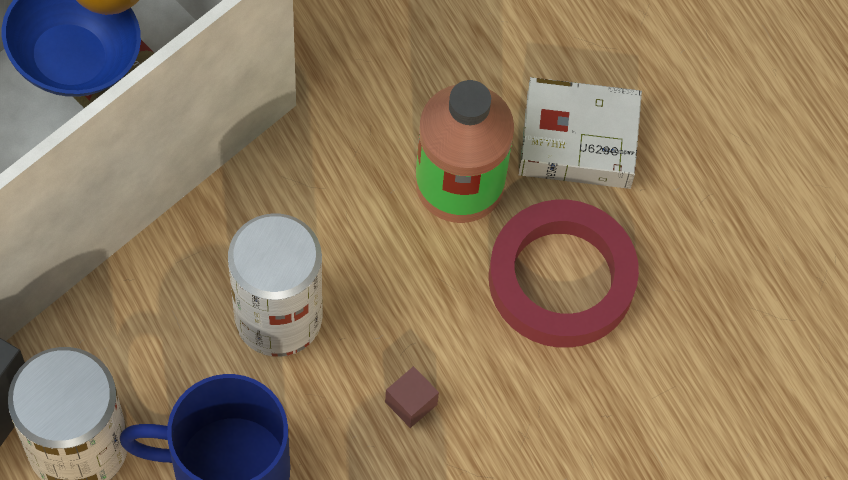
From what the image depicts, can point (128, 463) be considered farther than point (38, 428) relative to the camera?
Yes

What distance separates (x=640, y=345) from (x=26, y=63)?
0.503m

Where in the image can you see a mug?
[220,432]

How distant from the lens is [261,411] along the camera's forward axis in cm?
158.5

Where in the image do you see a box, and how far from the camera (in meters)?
[580, 133], 1.696 meters

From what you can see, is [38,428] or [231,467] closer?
[38,428]

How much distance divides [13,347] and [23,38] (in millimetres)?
240

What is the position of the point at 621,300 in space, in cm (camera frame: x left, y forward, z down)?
(-14.8, 164.6, 4.5)

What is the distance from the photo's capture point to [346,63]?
1744mm

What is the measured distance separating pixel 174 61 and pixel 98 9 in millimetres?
115

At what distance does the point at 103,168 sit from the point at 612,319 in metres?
0.394

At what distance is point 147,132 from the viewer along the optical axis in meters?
1.556

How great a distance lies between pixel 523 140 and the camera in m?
1.693

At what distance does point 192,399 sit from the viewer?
1.549 metres

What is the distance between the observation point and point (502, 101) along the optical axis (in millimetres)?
1622

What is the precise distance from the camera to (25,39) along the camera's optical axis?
5.325 ft

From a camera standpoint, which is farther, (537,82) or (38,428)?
(537,82)

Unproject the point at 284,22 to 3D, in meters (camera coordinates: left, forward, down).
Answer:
(0.101, 1.594, -0.158)

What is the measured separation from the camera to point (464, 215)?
168.0cm
